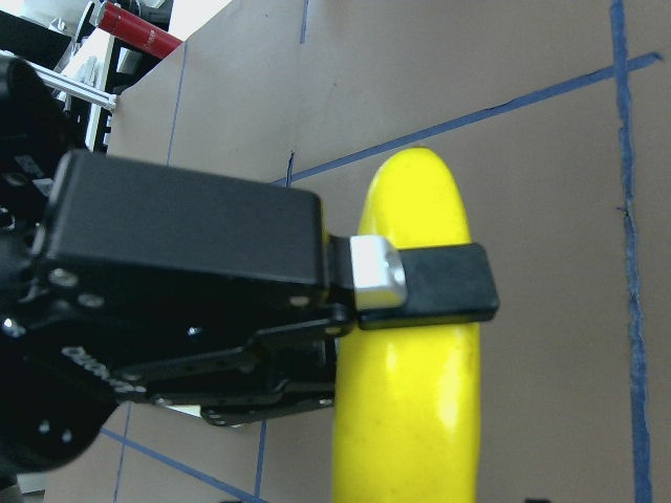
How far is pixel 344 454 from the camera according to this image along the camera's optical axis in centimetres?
12.7

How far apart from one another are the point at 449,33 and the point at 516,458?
399 mm

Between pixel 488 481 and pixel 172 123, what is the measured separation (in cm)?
87.5

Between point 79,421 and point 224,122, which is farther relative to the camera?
point 224,122

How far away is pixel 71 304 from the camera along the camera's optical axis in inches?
4.71

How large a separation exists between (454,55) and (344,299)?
0.434 metres

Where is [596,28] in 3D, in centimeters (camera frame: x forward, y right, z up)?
(38.2, 20.5, 17.5)

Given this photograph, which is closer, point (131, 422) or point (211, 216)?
point (211, 216)

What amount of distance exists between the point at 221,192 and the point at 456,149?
1.271 ft

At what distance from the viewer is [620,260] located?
336mm

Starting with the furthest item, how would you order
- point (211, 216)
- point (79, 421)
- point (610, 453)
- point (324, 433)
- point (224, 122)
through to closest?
point (224, 122)
point (324, 433)
point (610, 453)
point (79, 421)
point (211, 216)

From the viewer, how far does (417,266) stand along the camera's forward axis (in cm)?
12.9

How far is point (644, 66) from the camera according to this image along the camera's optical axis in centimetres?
35.0

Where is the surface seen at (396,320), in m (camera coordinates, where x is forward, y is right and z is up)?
(0.125, 0.015, -0.018)

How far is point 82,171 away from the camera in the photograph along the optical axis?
0.323 feet

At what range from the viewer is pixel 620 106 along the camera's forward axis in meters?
0.357

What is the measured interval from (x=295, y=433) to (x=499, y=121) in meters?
0.387

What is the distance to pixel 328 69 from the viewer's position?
63.1 cm

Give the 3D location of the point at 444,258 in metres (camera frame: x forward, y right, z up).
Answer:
(0.130, 0.029, -0.002)

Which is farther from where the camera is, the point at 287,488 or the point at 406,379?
the point at 287,488

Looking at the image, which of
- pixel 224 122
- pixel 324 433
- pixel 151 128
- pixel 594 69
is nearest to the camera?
pixel 594 69

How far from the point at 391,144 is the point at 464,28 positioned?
0.433 ft

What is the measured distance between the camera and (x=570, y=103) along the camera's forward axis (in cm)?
38.5
